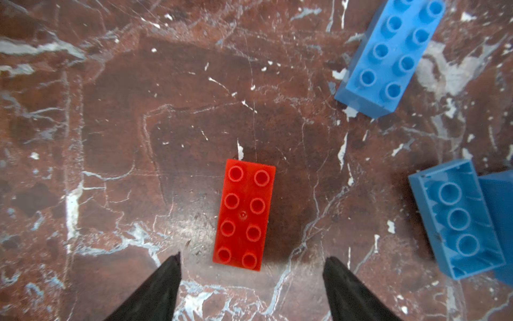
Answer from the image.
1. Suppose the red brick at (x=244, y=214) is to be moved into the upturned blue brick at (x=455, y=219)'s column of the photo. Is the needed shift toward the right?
Yes
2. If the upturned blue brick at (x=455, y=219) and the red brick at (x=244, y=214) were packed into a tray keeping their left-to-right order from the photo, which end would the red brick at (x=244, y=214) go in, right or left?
Left
